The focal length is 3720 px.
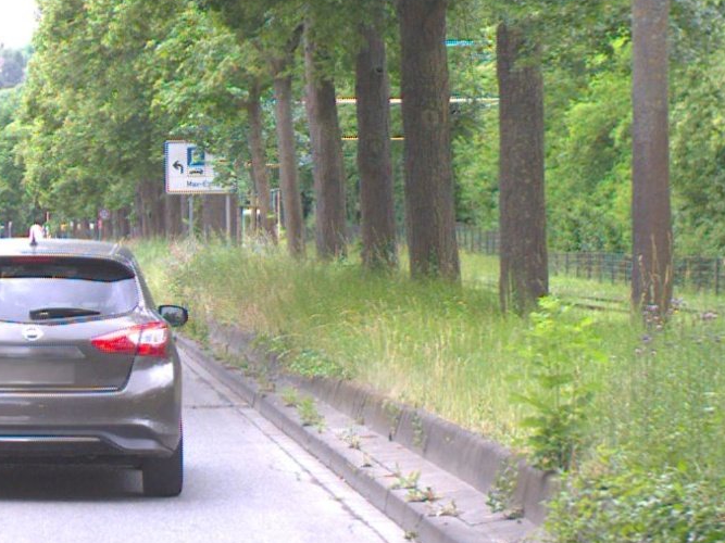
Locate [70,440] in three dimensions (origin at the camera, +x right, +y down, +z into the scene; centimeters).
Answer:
(-161, 93, 2056)

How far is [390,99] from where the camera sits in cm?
5155

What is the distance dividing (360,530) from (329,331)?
672 inches

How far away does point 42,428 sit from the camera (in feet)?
67.3

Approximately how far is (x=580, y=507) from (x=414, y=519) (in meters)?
3.35

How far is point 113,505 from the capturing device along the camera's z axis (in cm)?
2066

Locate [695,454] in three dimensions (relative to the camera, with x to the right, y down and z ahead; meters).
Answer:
(1.29, 0.71, 14.62)

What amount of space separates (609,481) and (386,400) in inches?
464

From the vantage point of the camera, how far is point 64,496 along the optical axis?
70.5 ft

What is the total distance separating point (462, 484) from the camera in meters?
20.5

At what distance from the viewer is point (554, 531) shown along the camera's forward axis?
17307 millimetres

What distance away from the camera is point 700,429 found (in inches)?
586

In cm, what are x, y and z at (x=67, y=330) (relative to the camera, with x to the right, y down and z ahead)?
(-163, 32, 2067)

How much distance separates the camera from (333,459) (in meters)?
25.5

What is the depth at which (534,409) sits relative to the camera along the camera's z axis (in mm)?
21059

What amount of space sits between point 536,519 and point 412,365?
406 inches
